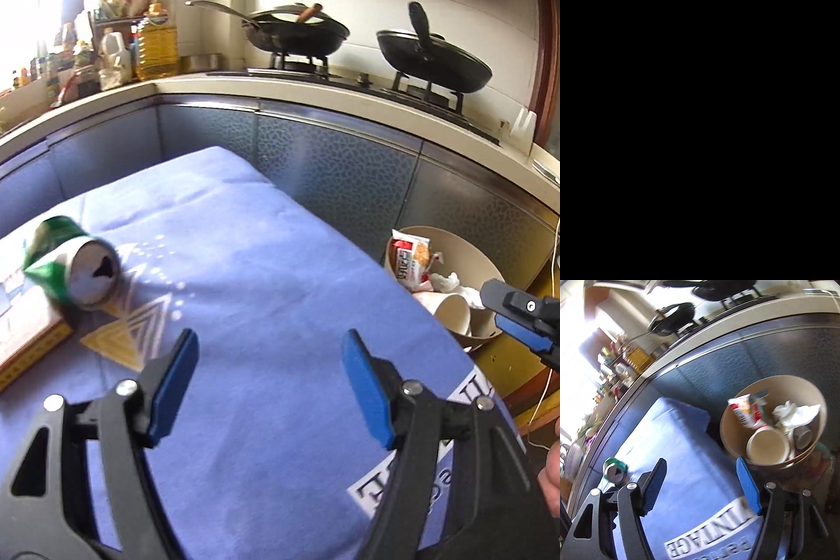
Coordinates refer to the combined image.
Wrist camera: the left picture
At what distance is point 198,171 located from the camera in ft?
1.106

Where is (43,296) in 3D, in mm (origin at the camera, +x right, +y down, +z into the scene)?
(-205, 16, 165)

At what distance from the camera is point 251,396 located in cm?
16.7

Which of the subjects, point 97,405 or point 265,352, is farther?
point 265,352

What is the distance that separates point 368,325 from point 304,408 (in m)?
0.082

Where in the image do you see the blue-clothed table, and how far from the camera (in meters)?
(265, 279), 0.218 meters

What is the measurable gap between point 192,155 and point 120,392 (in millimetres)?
393

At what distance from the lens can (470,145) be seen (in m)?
0.337

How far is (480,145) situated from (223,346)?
501 millimetres

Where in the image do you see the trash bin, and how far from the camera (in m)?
(478, 257), 0.354 m

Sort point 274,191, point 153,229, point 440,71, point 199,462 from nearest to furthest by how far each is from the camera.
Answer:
1. point 199,462
2. point 153,229
3. point 274,191
4. point 440,71

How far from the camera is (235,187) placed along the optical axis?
31.2 centimetres

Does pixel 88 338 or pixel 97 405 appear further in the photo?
pixel 88 338

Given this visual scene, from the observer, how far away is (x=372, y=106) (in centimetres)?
39.4

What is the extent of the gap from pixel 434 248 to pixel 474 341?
0.202 m

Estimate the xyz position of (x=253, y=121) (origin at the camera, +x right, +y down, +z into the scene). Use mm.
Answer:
(-60, -376, 558)

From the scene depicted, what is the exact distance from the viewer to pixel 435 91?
0.531m

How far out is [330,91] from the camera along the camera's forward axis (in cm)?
41.3

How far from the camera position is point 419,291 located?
34.4 centimetres

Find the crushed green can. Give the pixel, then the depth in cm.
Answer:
[73, 268], 14.8 cm
